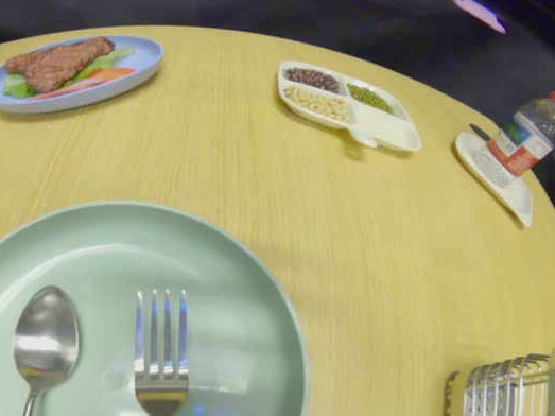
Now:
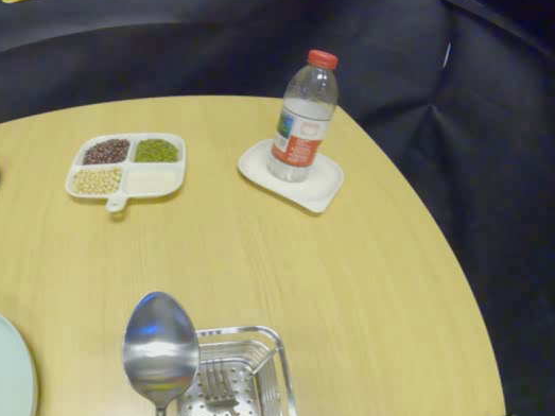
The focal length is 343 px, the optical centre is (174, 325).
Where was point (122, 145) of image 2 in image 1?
[330, 80]
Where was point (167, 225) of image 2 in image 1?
[410, 184]
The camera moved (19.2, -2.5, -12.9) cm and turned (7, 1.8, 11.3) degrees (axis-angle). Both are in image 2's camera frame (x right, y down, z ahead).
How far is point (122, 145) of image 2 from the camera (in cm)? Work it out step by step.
Match in image 1: (330, 80)
Lens distortion: too large to triangulate
Depth by eye ≈ 44.4 cm
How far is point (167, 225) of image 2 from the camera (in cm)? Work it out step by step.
Match in image 1: (410, 184)
Lens distortion: too large to triangulate
Depth by eye ≈ 39.1 cm
